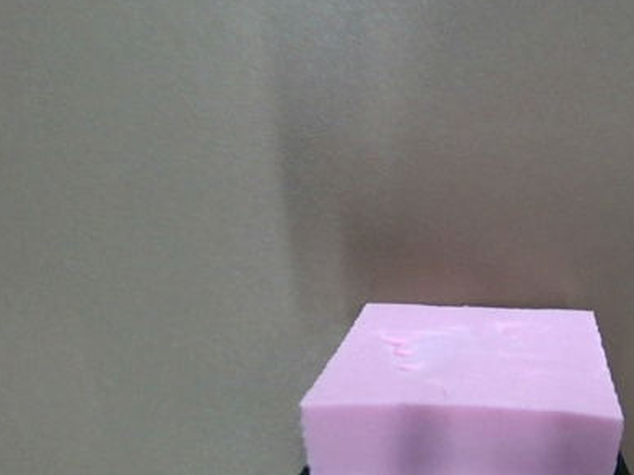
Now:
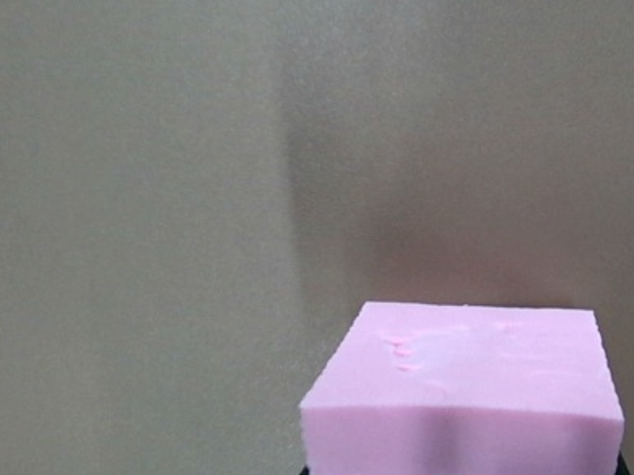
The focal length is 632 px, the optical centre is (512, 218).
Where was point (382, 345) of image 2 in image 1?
moved
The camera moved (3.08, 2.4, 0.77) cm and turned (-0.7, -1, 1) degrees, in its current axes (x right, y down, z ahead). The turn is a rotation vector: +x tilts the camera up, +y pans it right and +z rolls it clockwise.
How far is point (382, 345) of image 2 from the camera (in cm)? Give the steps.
Match in image 1: it moved, so can't triangulate
Depth ~ 14.2 cm
